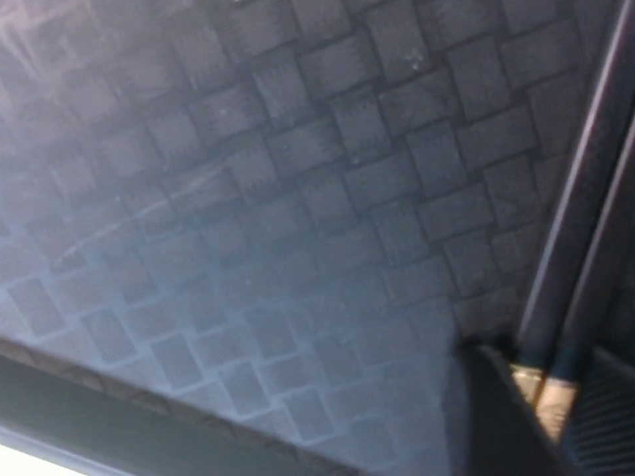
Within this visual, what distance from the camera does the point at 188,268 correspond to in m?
0.114

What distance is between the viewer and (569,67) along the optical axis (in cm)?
10.2

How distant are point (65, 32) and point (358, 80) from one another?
1.97 inches

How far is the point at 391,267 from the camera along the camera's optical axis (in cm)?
11.5

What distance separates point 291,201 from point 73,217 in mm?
41

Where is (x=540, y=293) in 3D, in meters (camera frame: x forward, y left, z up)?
(0.117, -0.042, -0.011)

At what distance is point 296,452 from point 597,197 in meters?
0.079

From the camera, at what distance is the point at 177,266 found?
114 millimetres

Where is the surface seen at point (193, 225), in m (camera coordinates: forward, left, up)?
(0.111, 0.023, 0.002)

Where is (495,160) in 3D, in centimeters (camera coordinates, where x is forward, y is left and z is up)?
(10.8, -3.1, 1.4)

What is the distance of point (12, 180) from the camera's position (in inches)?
4.23

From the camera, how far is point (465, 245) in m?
0.113

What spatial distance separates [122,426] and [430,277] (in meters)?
0.072

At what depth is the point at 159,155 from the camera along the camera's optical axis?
106mm

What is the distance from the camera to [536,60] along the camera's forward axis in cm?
10.2

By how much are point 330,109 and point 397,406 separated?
2.49 inches

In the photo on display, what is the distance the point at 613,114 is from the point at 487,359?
0.048 meters

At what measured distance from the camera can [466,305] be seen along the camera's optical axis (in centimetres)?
11.8
